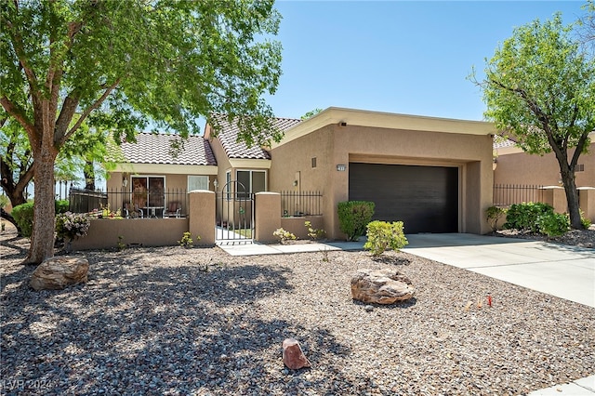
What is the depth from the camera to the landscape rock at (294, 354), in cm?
347.9
